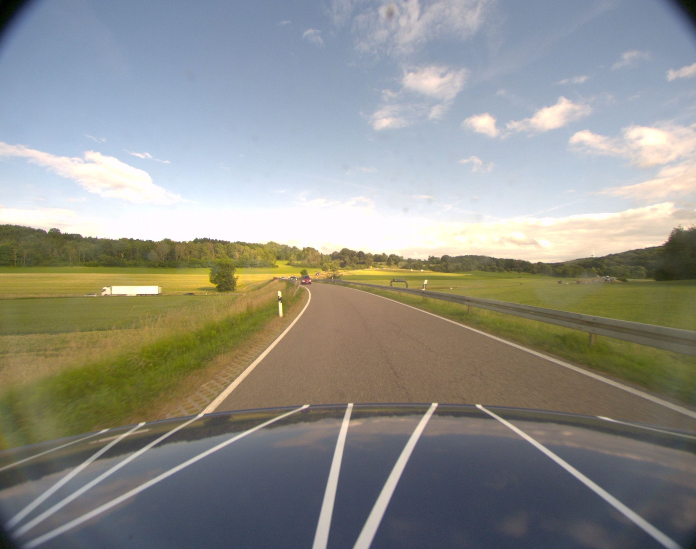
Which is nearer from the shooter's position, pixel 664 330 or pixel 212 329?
pixel 212 329

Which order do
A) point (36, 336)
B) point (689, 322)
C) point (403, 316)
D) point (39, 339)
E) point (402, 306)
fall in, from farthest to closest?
point (689, 322), point (36, 336), point (39, 339), point (402, 306), point (403, 316)

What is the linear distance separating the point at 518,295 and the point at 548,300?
16.6 m

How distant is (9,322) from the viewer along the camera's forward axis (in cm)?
3128

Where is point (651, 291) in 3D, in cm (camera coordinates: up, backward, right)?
(-473, -6960, 8610)

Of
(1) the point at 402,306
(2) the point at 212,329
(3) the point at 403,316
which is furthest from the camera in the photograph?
(1) the point at 402,306

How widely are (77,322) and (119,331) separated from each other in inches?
442

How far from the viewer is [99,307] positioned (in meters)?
51.7

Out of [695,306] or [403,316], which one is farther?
[695,306]

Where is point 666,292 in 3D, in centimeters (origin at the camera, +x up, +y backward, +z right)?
(-496, -6664, 8674)

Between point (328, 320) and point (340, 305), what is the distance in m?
4.46

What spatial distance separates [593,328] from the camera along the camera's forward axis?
27.7m

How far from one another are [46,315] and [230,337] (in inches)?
2071

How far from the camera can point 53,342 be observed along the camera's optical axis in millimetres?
22769

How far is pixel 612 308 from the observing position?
140ft

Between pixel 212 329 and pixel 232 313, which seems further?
pixel 232 313

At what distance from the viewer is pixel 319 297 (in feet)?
65.6

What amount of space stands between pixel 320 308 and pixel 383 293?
796 cm

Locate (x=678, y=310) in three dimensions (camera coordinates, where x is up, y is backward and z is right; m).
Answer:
(-5.64, -38.44, 51.95)

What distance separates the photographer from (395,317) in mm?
9691

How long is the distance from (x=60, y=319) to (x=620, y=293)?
115 metres

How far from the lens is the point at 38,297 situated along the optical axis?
74.4 meters

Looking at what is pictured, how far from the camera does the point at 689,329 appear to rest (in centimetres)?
2621
